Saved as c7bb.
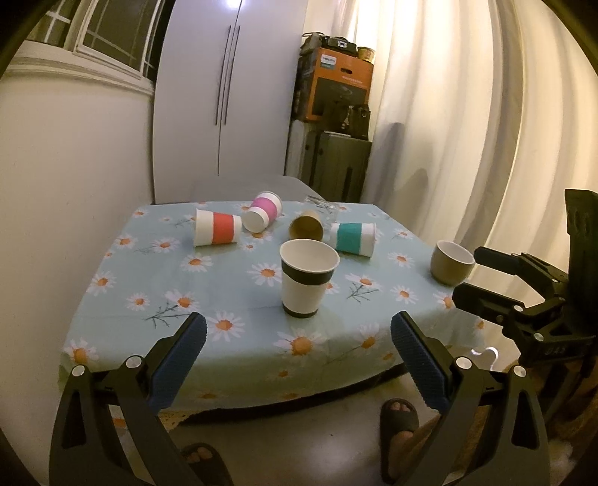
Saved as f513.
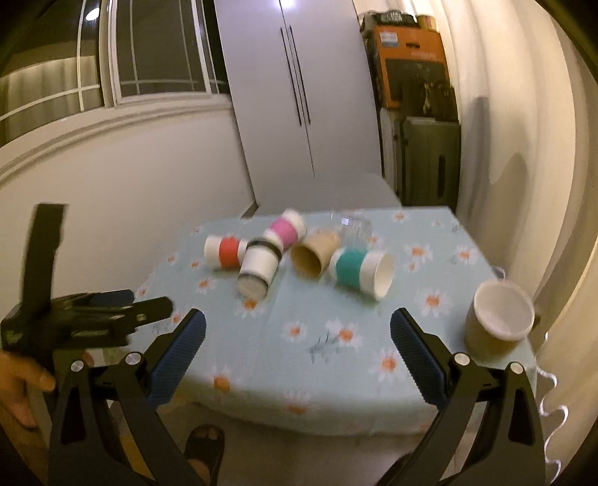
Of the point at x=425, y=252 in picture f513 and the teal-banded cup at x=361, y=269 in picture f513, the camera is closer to the teal-banded cup at x=361, y=269 in picture f513.
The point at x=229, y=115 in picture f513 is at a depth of 144 cm.
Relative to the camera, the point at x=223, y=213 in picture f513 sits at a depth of 142 cm.
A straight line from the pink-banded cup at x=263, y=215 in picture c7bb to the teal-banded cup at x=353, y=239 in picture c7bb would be 19 cm long.
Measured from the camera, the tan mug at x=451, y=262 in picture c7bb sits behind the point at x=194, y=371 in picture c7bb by 16 cm.
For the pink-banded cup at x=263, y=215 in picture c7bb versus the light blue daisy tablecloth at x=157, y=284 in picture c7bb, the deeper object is the pink-banded cup.
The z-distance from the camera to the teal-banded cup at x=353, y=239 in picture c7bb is 44 cm.
